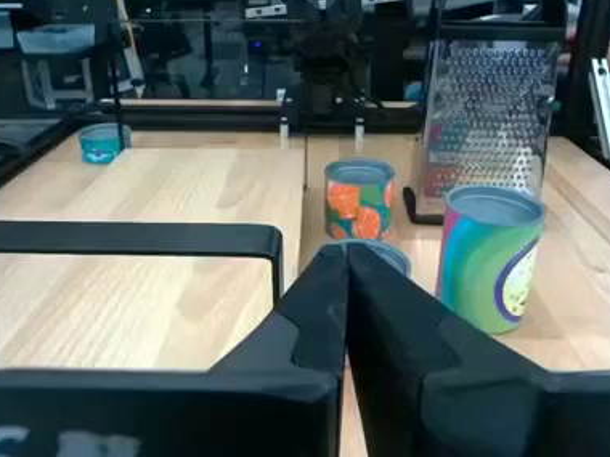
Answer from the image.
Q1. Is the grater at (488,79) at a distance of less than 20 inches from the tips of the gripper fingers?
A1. yes

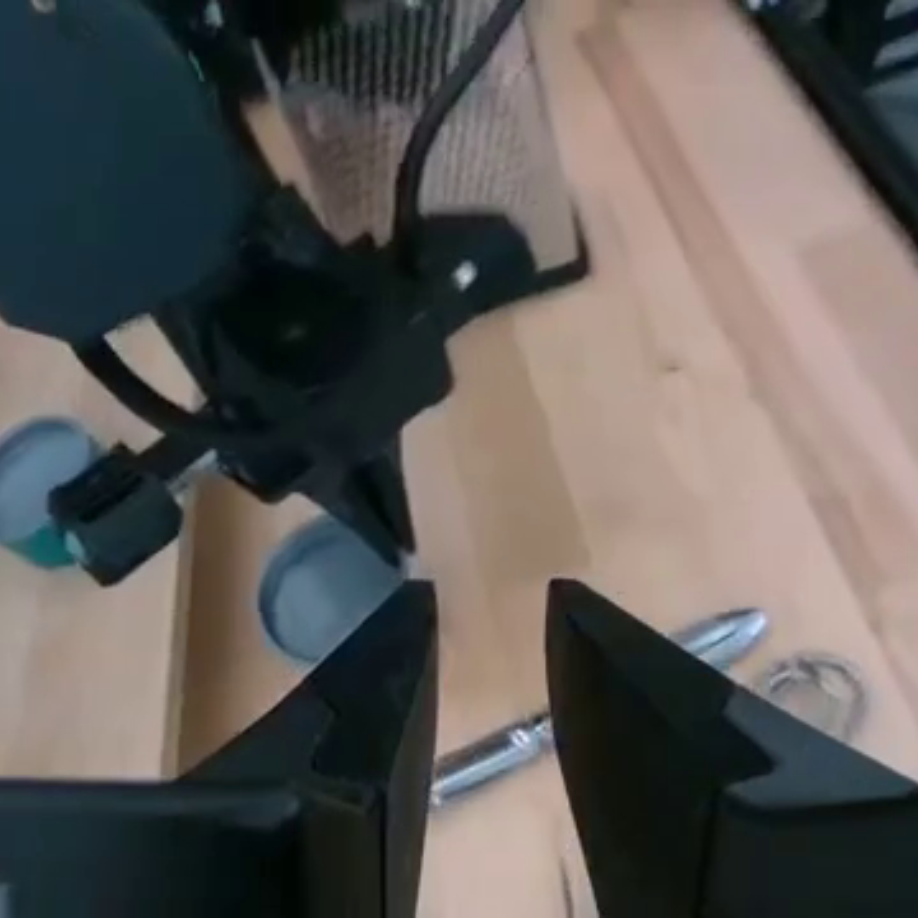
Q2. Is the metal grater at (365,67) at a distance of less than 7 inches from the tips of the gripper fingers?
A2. no

